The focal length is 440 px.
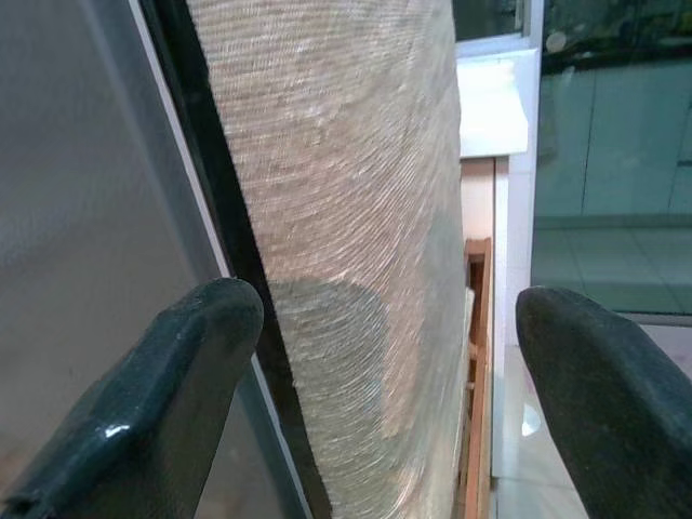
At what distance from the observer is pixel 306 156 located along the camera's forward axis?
11.5cm

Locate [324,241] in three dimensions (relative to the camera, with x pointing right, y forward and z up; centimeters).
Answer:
(-0.7, 12.6, 0.6)

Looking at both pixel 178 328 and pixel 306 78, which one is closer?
pixel 178 328

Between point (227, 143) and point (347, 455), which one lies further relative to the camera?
point (347, 455)

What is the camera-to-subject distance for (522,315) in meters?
0.100

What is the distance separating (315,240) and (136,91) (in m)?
0.057

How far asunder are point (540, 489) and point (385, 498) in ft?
2.919

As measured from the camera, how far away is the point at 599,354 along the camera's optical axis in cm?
7.1

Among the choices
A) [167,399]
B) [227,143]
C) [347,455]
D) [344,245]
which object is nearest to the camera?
[167,399]

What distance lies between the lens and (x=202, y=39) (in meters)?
0.095

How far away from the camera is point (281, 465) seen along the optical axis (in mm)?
162

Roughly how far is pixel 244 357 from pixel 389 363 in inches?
3.05

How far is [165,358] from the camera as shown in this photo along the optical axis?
6.5 centimetres

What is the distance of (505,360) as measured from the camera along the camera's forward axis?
0.816 m

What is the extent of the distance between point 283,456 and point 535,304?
4.34 inches

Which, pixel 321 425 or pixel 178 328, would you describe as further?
pixel 321 425

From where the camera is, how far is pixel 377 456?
177mm

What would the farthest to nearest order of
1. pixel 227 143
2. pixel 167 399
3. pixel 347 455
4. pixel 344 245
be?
1. pixel 347 455
2. pixel 344 245
3. pixel 227 143
4. pixel 167 399

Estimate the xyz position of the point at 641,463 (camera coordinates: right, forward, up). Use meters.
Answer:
(0.040, 0.061, -0.028)

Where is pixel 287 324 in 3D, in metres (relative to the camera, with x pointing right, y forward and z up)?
(-0.018, 0.127, -0.018)

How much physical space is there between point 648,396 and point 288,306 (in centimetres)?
8.8

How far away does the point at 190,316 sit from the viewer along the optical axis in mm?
74

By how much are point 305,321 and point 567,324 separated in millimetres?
73
